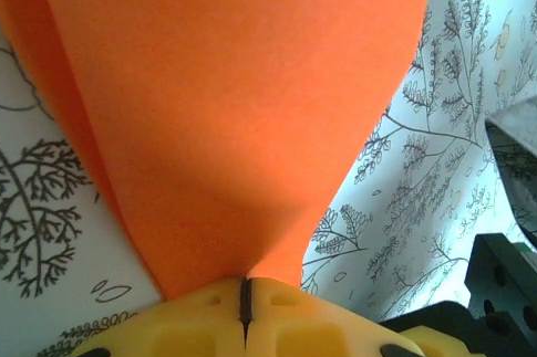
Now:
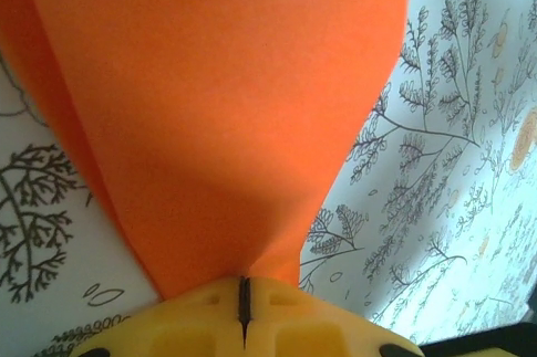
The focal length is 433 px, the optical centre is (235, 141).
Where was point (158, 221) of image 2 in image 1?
[166, 218]
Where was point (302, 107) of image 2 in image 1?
[308, 106]
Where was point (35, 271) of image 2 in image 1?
[45, 266]
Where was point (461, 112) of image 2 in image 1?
[463, 113]
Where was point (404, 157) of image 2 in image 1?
[408, 157]
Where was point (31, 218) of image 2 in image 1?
[41, 213]
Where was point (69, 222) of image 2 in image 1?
[78, 218]
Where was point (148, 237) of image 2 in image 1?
[156, 233]
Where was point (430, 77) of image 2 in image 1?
[433, 78]
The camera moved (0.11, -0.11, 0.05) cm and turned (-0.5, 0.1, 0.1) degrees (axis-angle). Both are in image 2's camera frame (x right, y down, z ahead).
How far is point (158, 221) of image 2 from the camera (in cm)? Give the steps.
Match in image 1: (166, 218)
Lens distortion: small
Corrected for the turn = (166, 218) rotated by (0.5, -0.1, -0.1) degrees = (165, 214)
Shift in x = 165 − 158 = 7 px, too small to triangulate
Estimated depth ≈ 7.3 cm
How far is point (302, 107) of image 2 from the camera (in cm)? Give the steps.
Match in image 1: (308, 106)
Lens distortion: small
Corrected for the turn = (308, 106) rotated by (0.5, -0.1, -0.1) degrees = (307, 102)
Shift in x = 307 − 302 = 5 px, too small to triangulate
Estimated depth ≈ 9.0 cm
